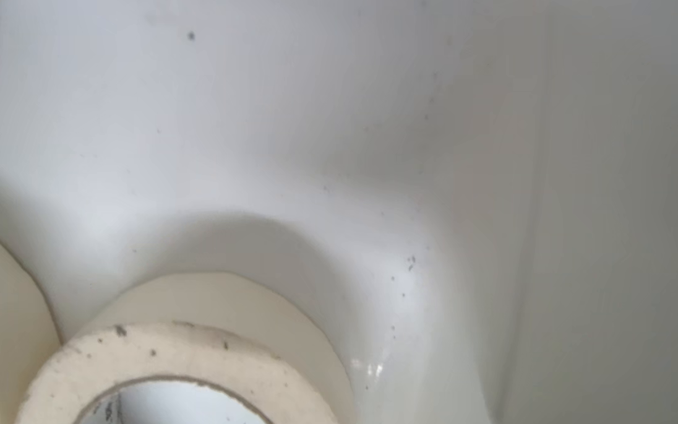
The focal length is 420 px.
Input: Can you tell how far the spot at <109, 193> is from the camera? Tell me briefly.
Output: Looks like 5.5 inches.
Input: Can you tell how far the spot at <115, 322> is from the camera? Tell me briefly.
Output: Looks like 4.4 inches.
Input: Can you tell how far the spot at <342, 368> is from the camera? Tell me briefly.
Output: Looks like 6.1 inches.
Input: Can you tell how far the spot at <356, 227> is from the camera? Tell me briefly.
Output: Looks like 5.8 inches.
